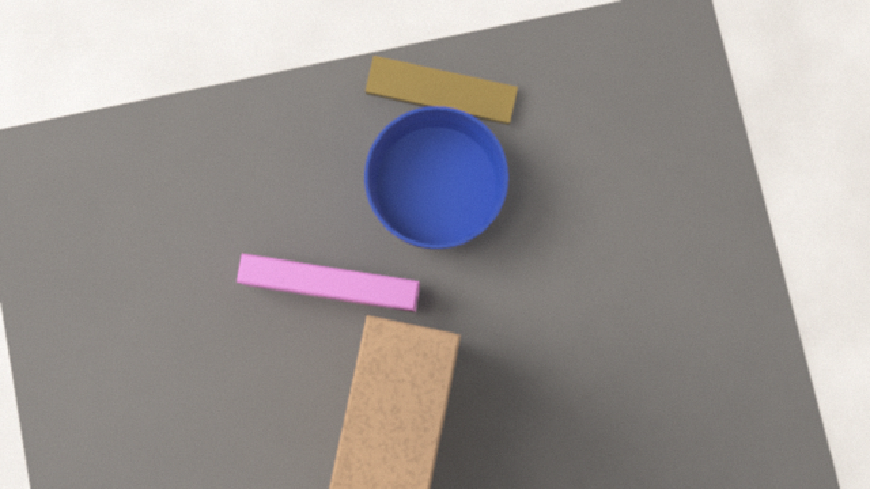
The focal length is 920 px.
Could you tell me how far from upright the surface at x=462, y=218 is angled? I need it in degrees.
90 deg
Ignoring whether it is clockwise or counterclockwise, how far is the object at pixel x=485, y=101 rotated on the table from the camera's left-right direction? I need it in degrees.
12 deg
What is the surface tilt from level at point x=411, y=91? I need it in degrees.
0 deg
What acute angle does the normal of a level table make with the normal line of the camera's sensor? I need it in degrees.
7 deg
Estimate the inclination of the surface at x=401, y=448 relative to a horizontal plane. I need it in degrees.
0 deg
